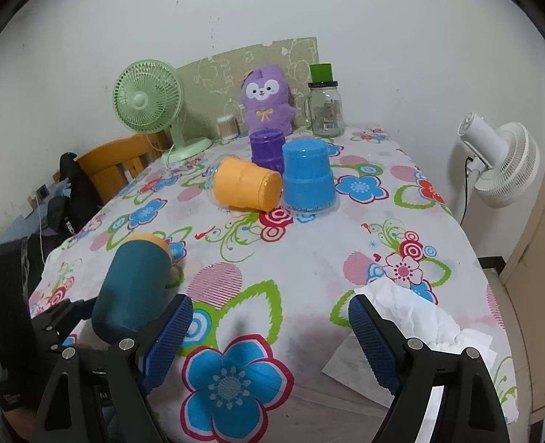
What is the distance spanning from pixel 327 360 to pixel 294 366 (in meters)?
0.024

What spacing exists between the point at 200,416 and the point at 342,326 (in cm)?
12.8

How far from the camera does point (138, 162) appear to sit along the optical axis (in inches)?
30.63

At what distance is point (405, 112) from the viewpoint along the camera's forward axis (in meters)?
0.548

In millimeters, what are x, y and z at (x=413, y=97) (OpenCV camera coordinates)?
(425, -385, 511)

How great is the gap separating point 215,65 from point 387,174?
598mm

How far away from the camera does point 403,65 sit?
460mm

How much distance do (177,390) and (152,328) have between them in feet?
0.325

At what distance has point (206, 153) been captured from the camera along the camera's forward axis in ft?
1.958

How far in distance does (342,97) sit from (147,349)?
27.61 inches

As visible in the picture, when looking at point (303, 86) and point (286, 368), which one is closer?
point (286, 368)

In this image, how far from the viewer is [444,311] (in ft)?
0.429

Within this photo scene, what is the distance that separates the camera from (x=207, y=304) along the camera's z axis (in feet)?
0.634

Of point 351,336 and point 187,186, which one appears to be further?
point 187,186

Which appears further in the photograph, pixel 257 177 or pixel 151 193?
pixel 151 193

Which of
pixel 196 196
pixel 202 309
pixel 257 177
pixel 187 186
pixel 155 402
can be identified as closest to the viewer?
pixel 155 402

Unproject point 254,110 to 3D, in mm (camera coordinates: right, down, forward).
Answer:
(-48, -301, 555)

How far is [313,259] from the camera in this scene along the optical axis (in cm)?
21.7

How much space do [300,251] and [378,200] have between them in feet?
0.443

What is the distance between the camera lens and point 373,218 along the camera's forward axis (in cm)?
24.9

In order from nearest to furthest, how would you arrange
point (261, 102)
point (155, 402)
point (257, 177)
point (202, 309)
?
point (155, 402), point (202, 309), point (257, 177), point (261, 102)

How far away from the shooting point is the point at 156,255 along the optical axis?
19.6 centimetres

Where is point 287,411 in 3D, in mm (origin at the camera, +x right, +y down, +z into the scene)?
(10, 123, 108)
